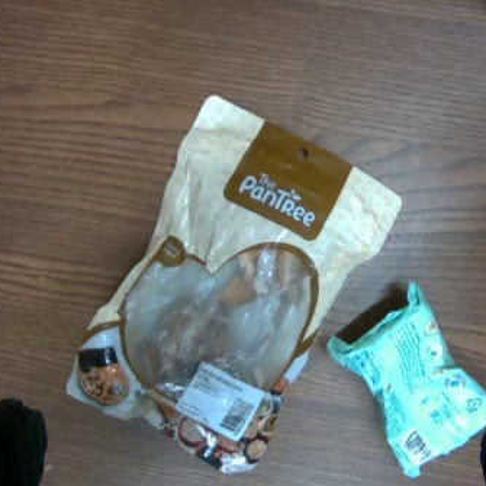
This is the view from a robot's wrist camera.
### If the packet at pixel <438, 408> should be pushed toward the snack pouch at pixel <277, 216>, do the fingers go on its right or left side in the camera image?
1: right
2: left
1

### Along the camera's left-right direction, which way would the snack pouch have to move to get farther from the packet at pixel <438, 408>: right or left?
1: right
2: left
2

